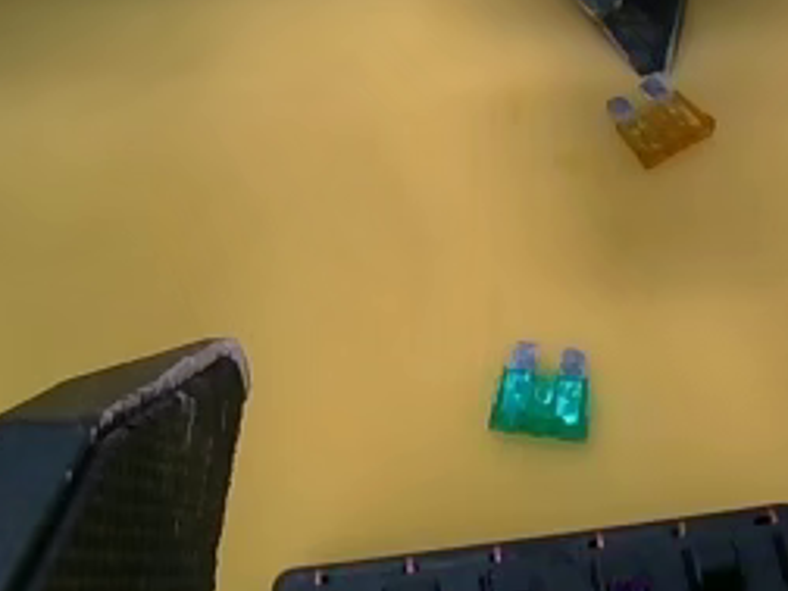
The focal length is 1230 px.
Measured across, the amber fuse comes to 0.018 m.
